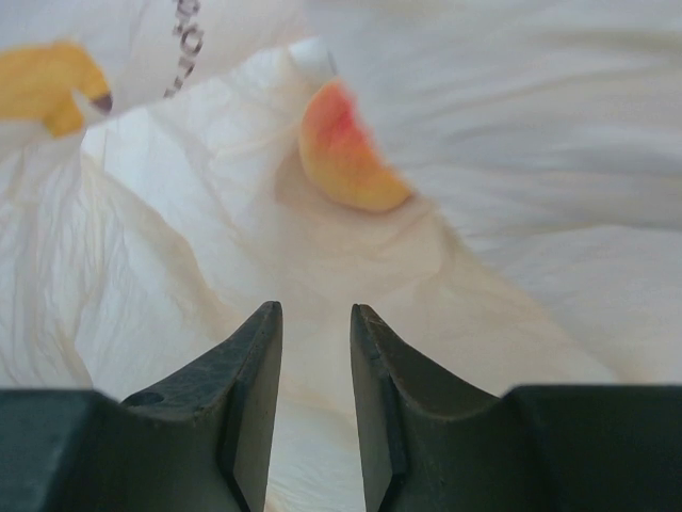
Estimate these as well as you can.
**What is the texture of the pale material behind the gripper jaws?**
It is thin-looking and covered in soft folds and wrinkles.

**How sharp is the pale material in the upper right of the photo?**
Blurry and out of focus

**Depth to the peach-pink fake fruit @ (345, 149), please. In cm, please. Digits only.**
24.2

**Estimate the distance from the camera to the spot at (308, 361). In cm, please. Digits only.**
28.0

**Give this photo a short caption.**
Gripper reaching into a pale bag

